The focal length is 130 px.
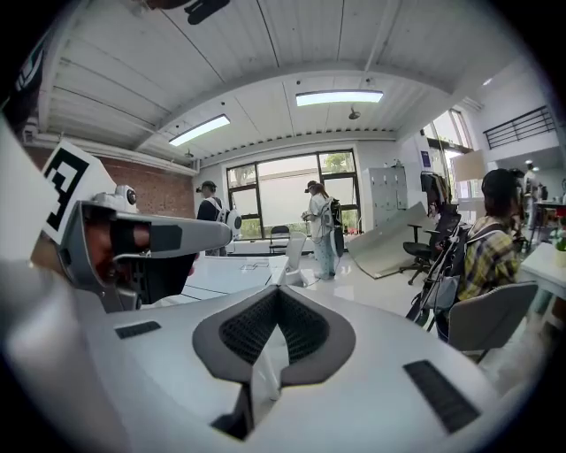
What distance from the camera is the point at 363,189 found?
269.8cm

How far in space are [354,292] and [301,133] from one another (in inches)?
128.06

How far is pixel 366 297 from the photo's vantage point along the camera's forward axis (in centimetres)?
131.8

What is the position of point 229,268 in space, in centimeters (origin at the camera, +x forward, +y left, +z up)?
(78.7, 32.0, -29.6)

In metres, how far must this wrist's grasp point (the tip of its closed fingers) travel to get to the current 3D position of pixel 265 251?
3.396

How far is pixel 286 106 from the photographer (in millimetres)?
1831

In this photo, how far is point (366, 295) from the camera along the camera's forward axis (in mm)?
1353

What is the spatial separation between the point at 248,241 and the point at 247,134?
2.679 meters

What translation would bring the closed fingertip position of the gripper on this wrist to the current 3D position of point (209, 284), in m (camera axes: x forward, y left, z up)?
(0.480, 0.349, -0.261)

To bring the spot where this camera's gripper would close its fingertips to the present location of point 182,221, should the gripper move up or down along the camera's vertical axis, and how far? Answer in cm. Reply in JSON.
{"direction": "up", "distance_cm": 5.3}

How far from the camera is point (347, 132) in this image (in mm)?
2619

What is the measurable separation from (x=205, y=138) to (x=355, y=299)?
3.866 m

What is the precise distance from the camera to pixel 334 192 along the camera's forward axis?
10.672 feet

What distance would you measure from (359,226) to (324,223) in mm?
2031

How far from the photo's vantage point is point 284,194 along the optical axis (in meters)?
3.470

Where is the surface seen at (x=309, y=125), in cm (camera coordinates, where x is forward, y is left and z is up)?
(241.9, -60.5, 203.0)

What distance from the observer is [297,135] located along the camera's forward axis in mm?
2846

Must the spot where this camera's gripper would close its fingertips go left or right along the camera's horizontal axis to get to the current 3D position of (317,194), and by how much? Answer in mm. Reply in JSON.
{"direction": "right", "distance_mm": 547}

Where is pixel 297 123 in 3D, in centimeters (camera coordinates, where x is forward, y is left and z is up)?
(234.2, -35.1, 199.5)

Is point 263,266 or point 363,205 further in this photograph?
point 363,205

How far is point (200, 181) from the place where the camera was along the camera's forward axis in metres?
3.588

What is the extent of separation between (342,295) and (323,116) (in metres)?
3.042

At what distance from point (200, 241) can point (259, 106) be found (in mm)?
2539

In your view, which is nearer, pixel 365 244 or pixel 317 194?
pixel 317 194

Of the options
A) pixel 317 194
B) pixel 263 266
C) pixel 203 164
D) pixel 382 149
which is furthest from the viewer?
pixel 203 164

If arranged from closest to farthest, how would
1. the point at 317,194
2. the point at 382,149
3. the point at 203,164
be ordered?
the point at 317,194 → the point at 382,149 → the point at 203,164
